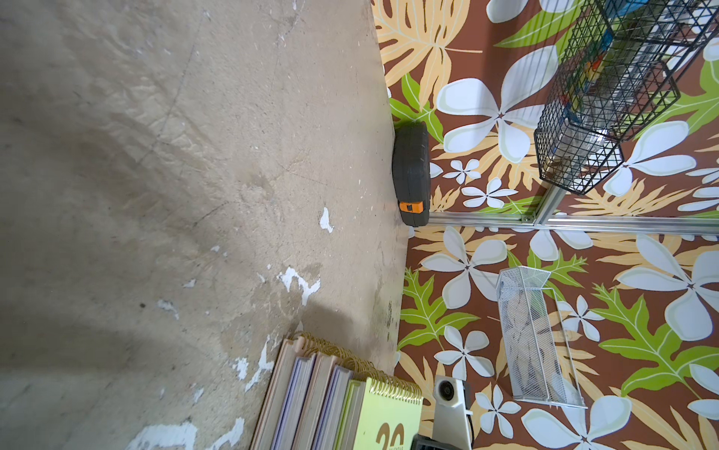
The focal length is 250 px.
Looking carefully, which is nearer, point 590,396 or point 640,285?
point 590,396

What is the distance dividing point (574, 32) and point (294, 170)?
1.517ft

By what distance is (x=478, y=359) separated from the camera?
0.63m

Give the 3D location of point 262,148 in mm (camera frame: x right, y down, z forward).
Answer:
(-57, -42, 150)

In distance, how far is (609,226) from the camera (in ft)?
2.29

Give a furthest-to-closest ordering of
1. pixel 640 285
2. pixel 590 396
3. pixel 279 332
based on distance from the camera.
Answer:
pixel 640 285 → pixel 590 396 → pixel 279 332

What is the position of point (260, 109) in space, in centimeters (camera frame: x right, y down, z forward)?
(-5.7, -6.2, 14.7)

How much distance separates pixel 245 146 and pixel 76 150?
69 mm

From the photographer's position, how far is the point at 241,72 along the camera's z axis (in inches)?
5.13

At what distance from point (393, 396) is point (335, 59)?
0.29 m

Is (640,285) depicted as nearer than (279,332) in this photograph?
No

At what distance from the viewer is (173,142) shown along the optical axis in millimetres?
100

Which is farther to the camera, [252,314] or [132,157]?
[252,314]

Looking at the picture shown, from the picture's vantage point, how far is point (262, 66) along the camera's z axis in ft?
0.48

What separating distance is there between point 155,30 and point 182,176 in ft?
0.16

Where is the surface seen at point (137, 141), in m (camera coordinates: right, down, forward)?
(-0.078, -0.027, 0.088)

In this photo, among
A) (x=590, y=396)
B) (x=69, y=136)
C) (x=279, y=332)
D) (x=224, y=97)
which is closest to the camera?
(x=69, y=136)

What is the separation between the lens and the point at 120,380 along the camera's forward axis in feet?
0.29

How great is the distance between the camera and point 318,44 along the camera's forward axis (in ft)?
0.67

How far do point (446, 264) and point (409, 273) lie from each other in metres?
0.12

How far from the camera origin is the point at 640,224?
67.6 centimetres

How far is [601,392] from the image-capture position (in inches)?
20.99

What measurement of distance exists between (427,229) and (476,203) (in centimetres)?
16.7
